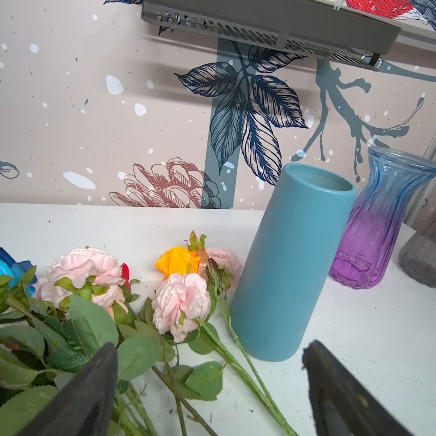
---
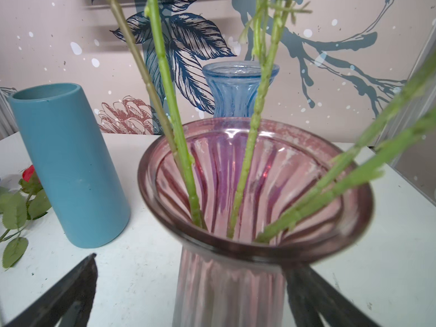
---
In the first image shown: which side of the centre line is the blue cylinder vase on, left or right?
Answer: Right.
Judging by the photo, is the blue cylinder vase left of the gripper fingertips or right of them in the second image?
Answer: Left.
